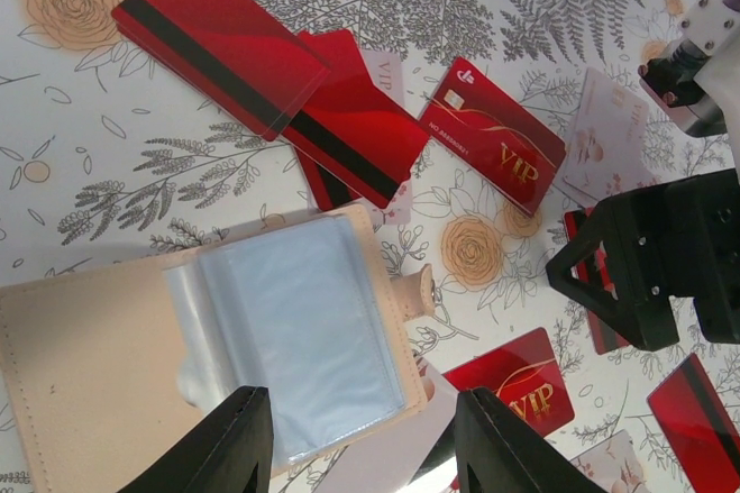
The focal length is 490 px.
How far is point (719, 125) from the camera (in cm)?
21.7
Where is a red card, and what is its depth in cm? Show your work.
Location: (478, 121)
Opposite edges: (438, 88), (551, 182)
Apparent size = sqrt((551 - 438)^2 + (182 - 88)^2) = 147 px
Actual size ≈ 8.7 cm
Depth = focal length * actual size / apparent size = 490 * 8.7 / 147 = 29.0 cm
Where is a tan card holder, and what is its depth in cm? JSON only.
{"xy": [88, 337], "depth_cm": 17.8}
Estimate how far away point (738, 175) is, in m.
0.194
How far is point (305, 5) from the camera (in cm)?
25.0
